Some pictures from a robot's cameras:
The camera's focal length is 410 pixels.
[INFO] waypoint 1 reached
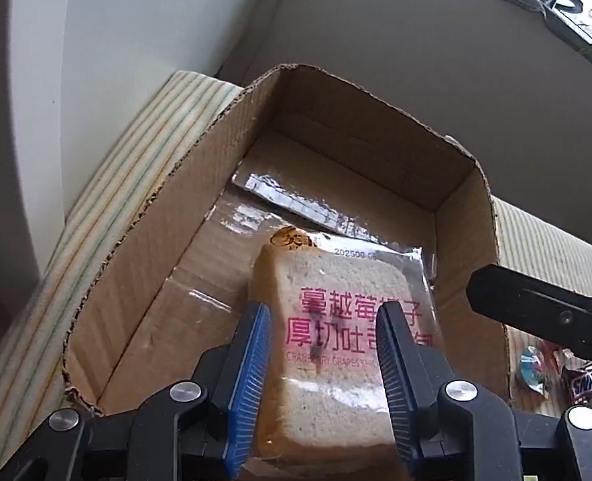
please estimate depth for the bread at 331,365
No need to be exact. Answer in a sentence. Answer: Relative to the camera, the bread at 331,365 sits at a depth of 7 inches.
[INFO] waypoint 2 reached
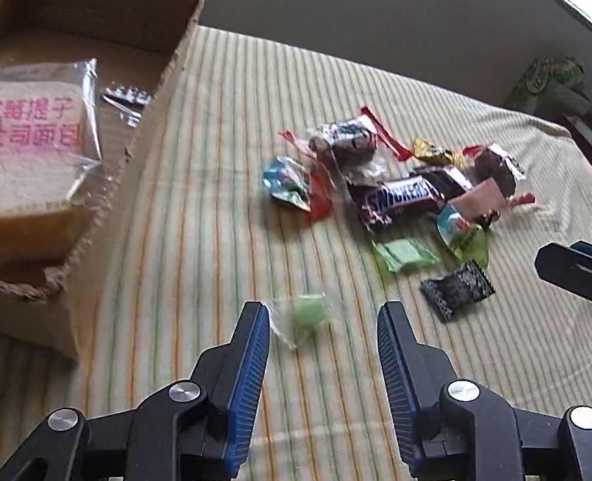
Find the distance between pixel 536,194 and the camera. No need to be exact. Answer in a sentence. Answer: The estimated depth of pixel 536,194 from the camera is 15 inches.
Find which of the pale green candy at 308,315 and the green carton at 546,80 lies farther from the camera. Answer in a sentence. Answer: Looking at the pale green candy at 308,315 and the green carton at 546,80, the one further back is the green carton.
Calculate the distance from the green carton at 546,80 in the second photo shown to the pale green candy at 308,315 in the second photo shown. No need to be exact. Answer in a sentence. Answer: The actual distance between the green carton at 546,80 in the second photo shown and the pale green candy at 308,315 in the second photo shown is close to 40 inches.
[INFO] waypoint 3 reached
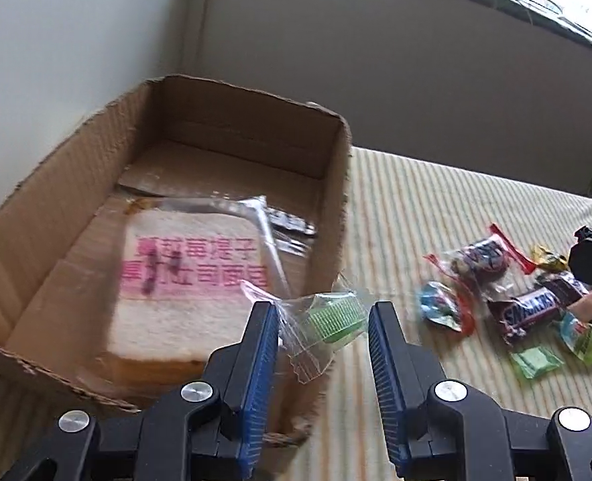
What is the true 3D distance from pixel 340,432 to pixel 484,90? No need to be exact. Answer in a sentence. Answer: In the real scene, pixel 340,432 and pixel 484,90 are separated by 32 inches, point to point.
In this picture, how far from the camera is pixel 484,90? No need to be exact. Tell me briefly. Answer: Measured from the camera, pixel 484,90 is 30 inches away.
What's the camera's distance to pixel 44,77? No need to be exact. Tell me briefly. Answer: The camera sees pixel 44,77 at a depth of 11 inches.
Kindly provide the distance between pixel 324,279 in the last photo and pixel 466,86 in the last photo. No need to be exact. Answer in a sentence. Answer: The direct distance between pixel 324,279 in the last photo and pixel 466,86 in the last photo works out to 29 inches.
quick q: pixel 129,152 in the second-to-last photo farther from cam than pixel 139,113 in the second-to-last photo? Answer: no
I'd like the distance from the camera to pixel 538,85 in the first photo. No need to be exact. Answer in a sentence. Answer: From where the picture was taken, pixel 538,85 in the first photo is about 27 inches away.
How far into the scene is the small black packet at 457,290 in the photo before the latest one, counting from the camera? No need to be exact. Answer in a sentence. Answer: The scene depth at the small black packet at 457,290 in the photo before the latest one is 9 inches.
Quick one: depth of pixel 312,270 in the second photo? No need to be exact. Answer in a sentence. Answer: Pixel 312,270 in the second photo appears at a camera distance of 9 inches.
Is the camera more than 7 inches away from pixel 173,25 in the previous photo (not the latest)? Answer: yes
